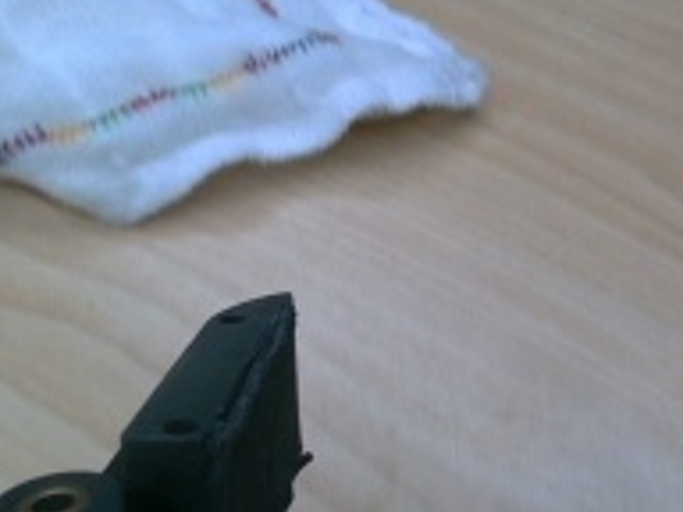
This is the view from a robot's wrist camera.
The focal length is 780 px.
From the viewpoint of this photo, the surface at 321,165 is 8.5 inches away.
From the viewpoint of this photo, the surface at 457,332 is 7.0 inches away.
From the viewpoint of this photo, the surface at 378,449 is 6.4 inches away.
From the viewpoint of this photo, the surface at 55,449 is 6.6 inches away.
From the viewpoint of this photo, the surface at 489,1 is 10.2 inches away.
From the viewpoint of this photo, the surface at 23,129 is 7.7 inches away.
